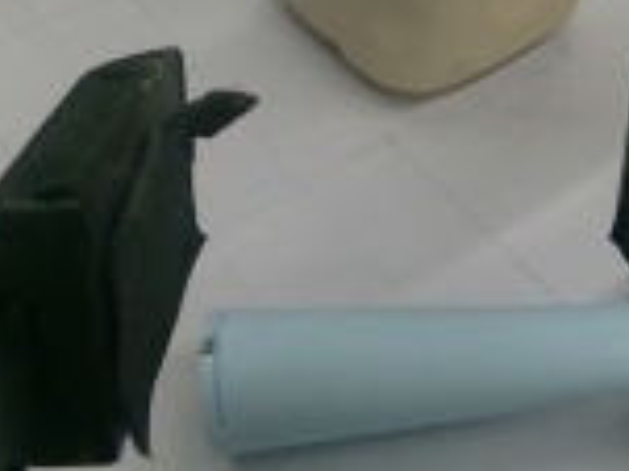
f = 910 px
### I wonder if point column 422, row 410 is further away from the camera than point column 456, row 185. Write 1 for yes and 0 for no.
0

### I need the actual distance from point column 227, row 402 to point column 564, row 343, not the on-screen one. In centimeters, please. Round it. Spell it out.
Seven centimetres

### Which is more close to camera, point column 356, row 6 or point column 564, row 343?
Point column 564, row 343

